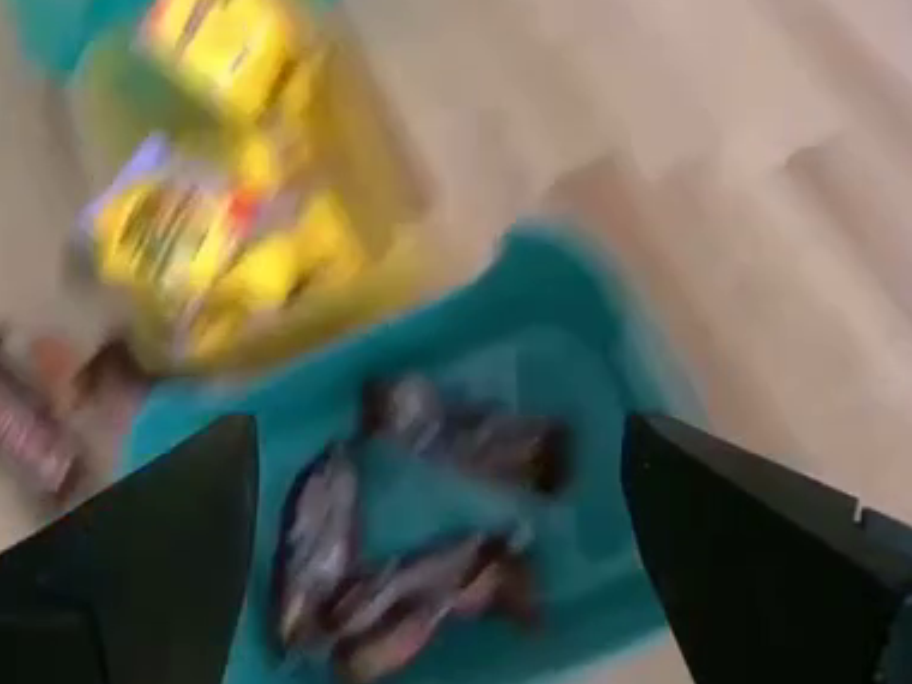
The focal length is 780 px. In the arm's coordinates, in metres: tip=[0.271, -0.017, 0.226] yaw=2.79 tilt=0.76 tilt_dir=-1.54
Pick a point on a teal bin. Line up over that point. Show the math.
Teal bin: pixel (536, 342)
Spot straight below the gripper: (593, 534)
Offset right in the image ≈ -0.018 m
Offset up in the image ≈ 0.083 m
Image right, in the arm's axes = (cos(yaw), sin(yaw)) = (cos(2.79), sin(2.79)) = (-0.939, 0.344)
Image up, in the arm's axes = (-sin(yaw), cos(yaw)) = (-0.344, -0.939)
Move = offset right · image right + offset up · image up = -0.018 · (-0.939, 0.344) + 0.083 · (-0.344, -0.939) = (-0.012, -0.084) m
Target = tip + move = (0.271, -0.017) + (-0.012, -0.084) = (0.259, -0.101) m
Distance to move = √((-0.012)² + (-0.084)²) = 0.085 m
Lined up already (within 0.02 m)? 0.085 ≥ 0.02, so no
